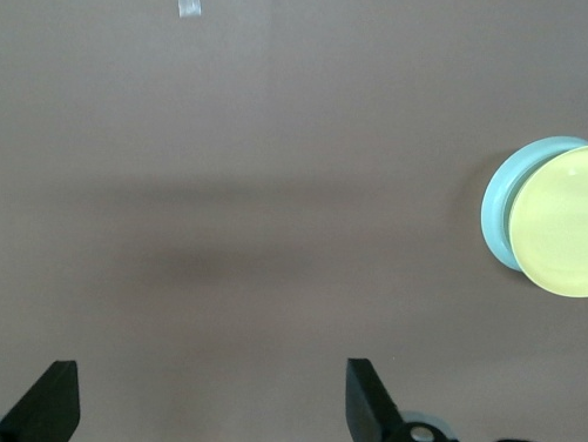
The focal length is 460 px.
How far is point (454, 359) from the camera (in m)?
0.621
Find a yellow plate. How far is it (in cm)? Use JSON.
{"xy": [561, 211], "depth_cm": 56.0}
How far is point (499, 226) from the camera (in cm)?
55.9
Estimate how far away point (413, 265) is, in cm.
58.7
